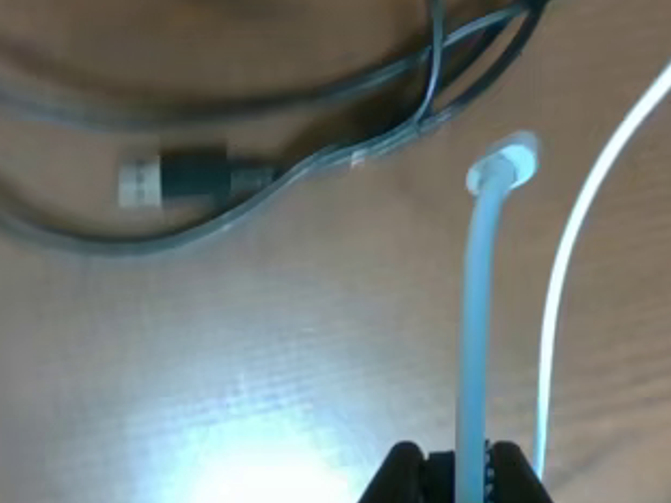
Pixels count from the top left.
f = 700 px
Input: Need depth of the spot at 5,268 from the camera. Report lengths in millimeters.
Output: The spot at 5,268 sits about 232 mm away.
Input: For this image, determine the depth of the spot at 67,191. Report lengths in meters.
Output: 0.232 m from the camera.
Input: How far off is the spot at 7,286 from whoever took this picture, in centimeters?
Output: 23.3 cm or so.
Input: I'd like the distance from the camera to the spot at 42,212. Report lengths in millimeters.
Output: It's about 231 mm away.
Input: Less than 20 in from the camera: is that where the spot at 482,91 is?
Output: Yes.
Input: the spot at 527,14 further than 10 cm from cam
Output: Yes.
